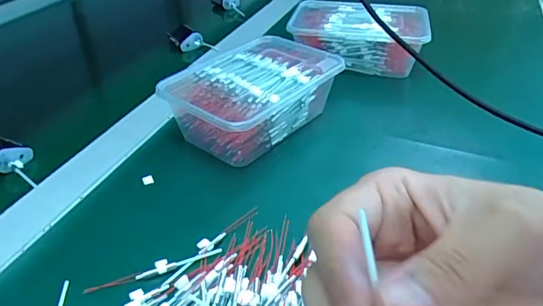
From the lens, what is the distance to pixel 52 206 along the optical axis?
0.35 m

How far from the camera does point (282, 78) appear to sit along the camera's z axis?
0.41 metres

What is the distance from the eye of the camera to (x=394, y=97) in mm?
502

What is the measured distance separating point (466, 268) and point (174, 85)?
1.106 ft

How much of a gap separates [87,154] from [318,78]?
0.23 meters

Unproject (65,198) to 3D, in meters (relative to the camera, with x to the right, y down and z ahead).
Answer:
(-0.172, 0.038, 0.356)

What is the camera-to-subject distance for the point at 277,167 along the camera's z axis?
406mm

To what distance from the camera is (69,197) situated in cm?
35.7

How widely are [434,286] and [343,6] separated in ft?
1.70

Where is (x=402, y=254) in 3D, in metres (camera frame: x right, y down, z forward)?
(0.049, 0.038, 0.158)

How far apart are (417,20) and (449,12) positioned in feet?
0.79

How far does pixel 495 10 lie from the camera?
0.77m

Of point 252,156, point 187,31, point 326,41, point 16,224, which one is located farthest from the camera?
point 187,31

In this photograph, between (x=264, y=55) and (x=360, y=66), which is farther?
(x=360, y=66)

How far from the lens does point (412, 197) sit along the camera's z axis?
154 millimetres

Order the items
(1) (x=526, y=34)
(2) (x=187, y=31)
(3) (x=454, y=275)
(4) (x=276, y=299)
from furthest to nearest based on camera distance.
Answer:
(1) (x=526, y=34)
(2) (x=187, y=31)
(4) (x=276, y=299)
(3) (x=454, y=275)

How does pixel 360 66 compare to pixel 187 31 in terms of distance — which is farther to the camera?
pixel 187 31

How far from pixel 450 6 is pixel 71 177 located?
66.3 cm

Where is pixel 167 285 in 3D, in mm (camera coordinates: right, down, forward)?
(-69, 88, 284)

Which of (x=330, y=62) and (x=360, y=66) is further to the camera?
(x=360, y=66)

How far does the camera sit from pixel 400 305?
105mm

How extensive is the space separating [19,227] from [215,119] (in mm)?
172

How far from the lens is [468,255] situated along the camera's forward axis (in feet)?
0.38
